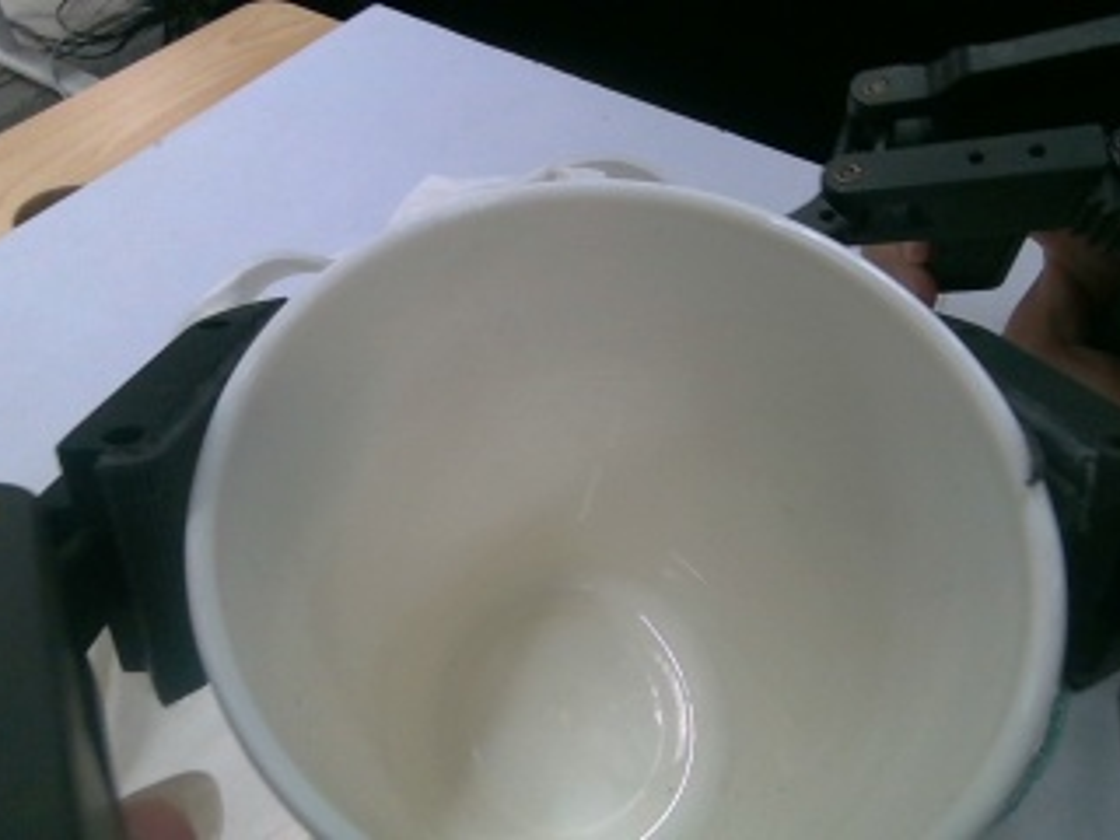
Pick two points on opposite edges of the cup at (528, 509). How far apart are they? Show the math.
Real size ≈ 7.9 cm
Edge pixels: (194, 509), (1048, 509)
Size in the image = 1048 - 194 = 854 px
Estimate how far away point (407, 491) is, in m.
0.101
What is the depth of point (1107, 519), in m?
0.068
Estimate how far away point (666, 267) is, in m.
0.097
